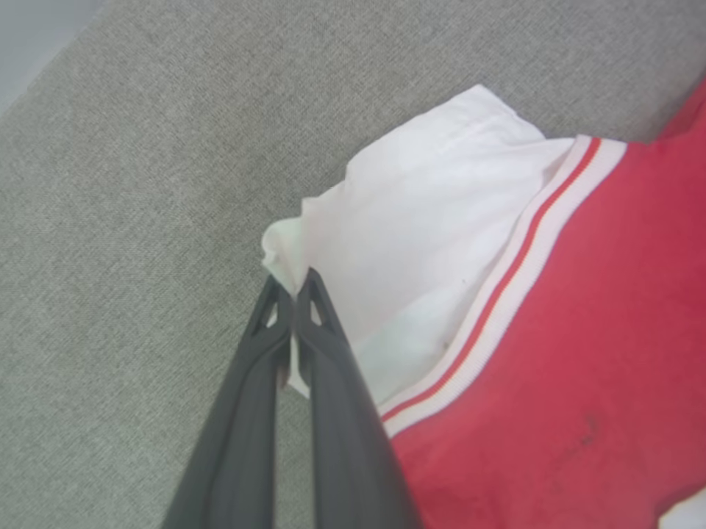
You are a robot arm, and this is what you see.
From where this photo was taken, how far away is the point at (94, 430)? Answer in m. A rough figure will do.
0.14 meters
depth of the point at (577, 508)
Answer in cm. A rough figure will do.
16 centimeters
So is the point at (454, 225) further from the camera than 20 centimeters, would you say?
Nope
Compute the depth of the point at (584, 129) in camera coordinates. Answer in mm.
158 millimeters
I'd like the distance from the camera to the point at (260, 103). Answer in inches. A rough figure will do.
6 inches
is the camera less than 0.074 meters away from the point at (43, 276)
Nope
